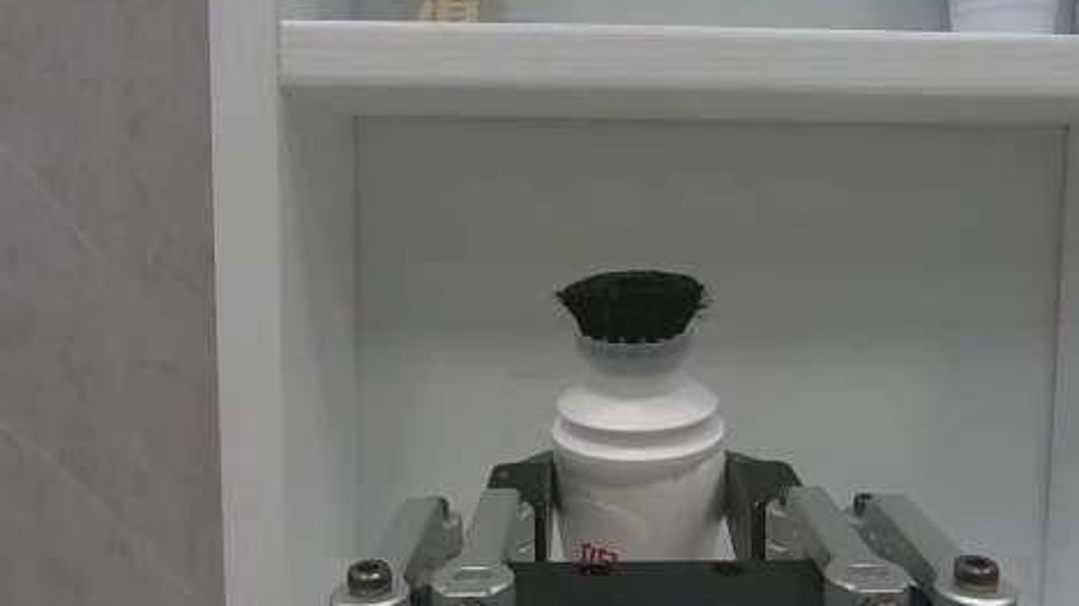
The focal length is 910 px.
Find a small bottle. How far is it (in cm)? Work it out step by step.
Pixel: (639, 429)
Endpoints: (559, 417), (718, 417)
Apparent size = 718 − 559 = 159 px
True size ≈ 3.7 cm
Depth = focal length × true size / apparent size = 910 × 3.7 / 159 = 21.2 cm
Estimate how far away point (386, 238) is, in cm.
33.5
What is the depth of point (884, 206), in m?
0.34
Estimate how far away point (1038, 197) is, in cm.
34.4
